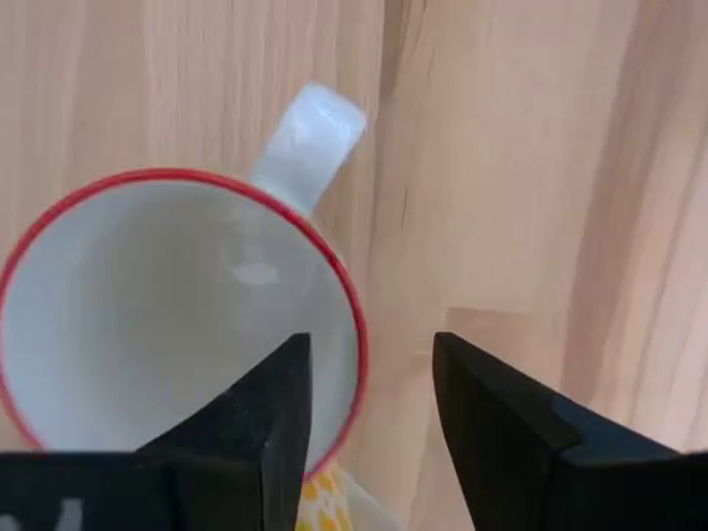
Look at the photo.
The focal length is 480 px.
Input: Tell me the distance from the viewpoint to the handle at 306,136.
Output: 10.9 centimeters.
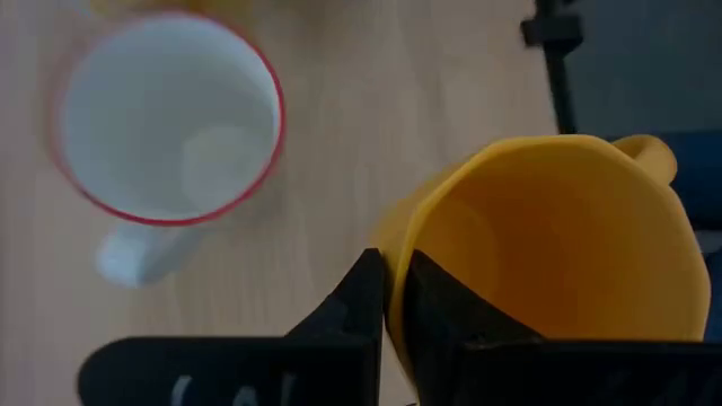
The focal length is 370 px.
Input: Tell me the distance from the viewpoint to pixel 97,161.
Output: 13.5 centimeters.
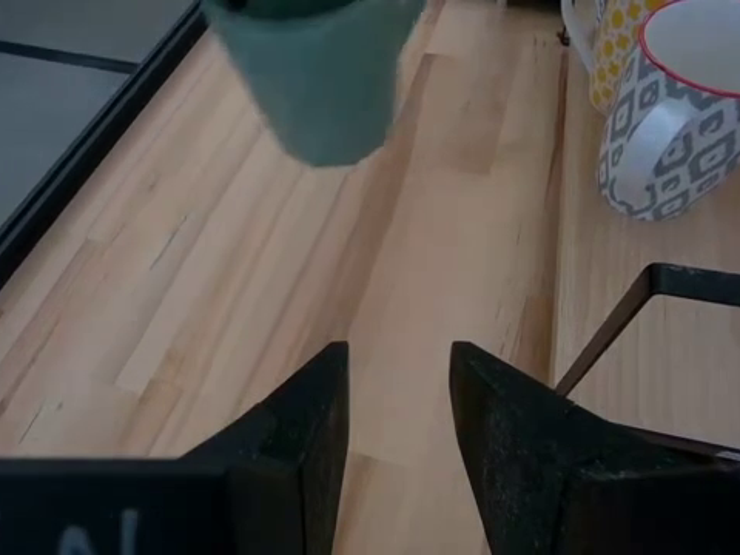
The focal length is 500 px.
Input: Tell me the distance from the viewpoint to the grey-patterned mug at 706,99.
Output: 23.7 centimeters.
